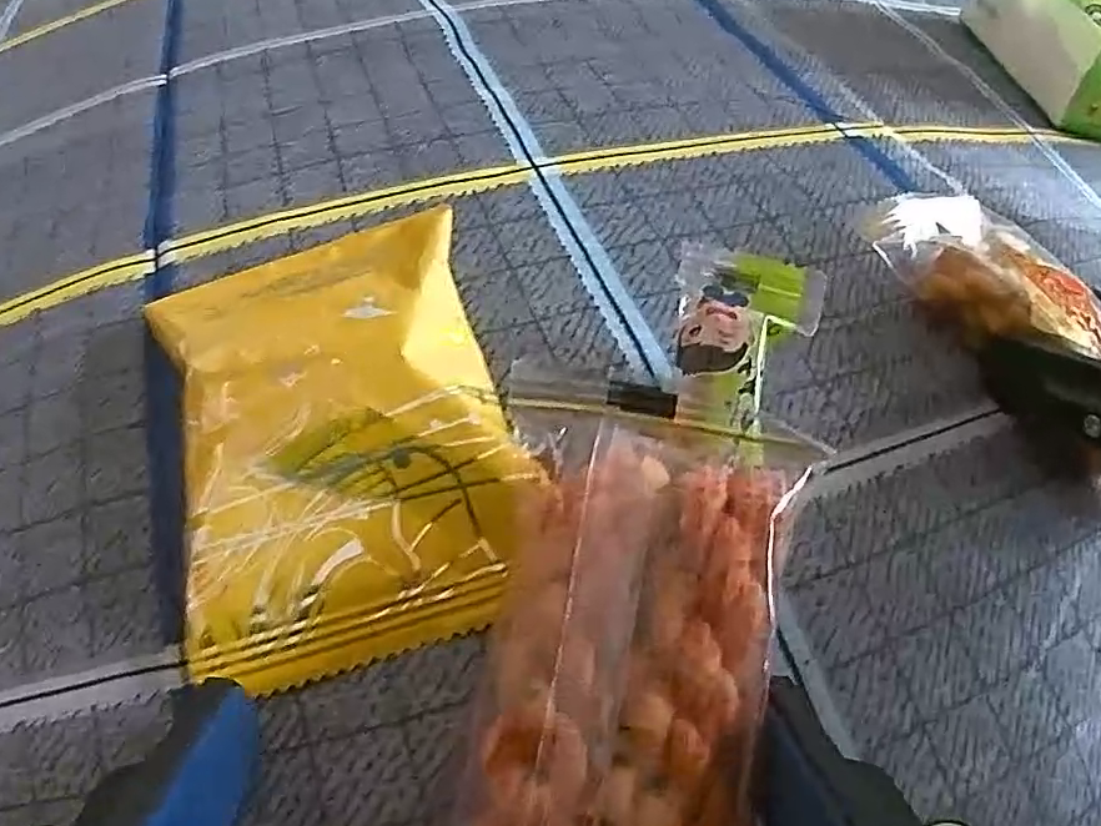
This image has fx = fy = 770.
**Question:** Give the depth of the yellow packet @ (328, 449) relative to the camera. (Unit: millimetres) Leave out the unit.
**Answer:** 133

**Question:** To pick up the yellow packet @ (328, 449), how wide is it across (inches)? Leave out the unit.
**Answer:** 2.4

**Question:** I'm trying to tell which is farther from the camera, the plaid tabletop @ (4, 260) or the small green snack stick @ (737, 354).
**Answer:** plaid tabletop

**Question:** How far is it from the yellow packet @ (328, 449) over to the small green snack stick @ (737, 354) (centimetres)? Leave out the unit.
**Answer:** 7.8

